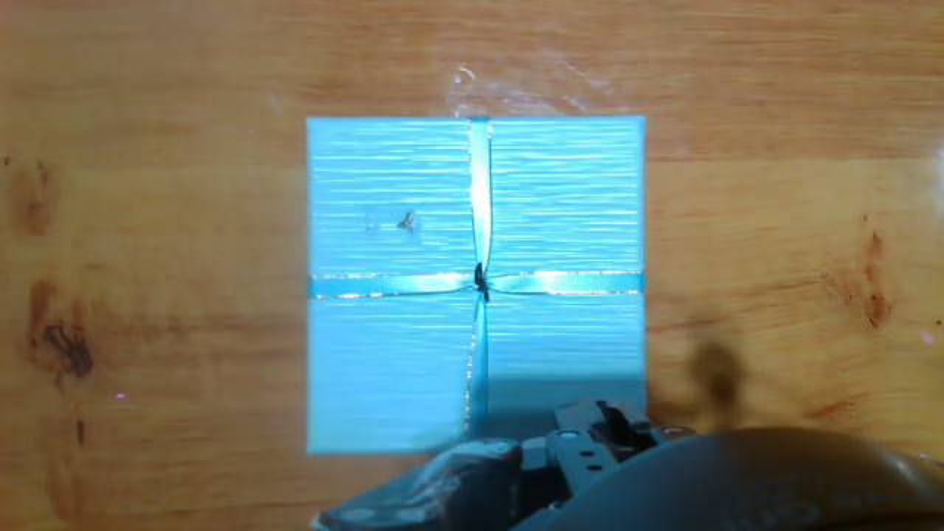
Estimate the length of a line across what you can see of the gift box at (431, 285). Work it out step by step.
True span ≈ 14.8 cm
Endpoints: (309, 285), (643, 285)
Apparent span = 643 - 309 = 334 px
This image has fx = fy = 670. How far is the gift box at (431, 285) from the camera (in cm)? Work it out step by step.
Depth = focal length · true span / apparent span = 670 · 14.8 / 334 = 29.7 cm
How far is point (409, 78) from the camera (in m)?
0.373
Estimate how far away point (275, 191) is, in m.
0.374
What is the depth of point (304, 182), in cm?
37.4
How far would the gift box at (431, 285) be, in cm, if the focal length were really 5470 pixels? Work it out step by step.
Depth = focal length · true span / apparent span = 5470 · 14.8 / 334 = 242.4 cm
